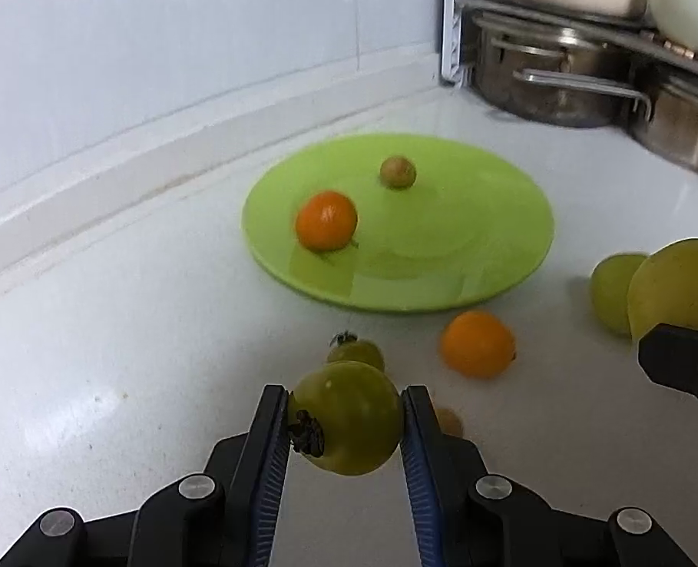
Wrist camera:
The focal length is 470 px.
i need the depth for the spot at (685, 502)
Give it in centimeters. 16.4 centimeters
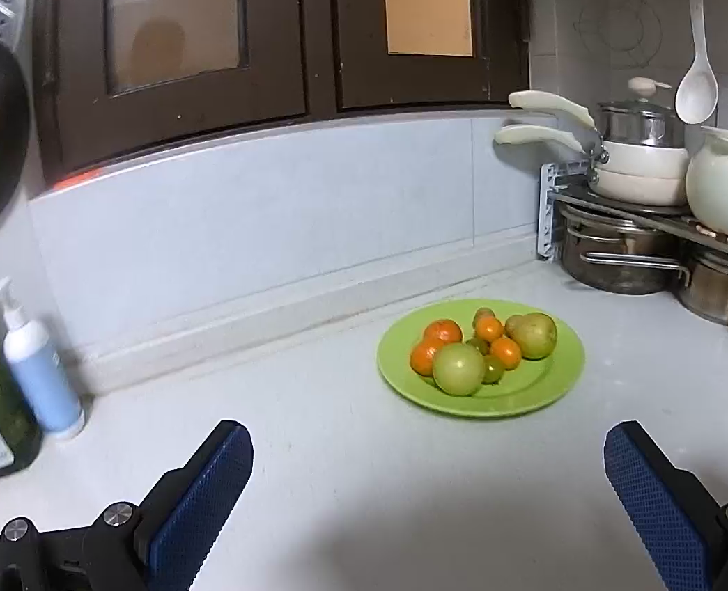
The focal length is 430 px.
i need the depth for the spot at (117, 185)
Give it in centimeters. 40.5 centimeters
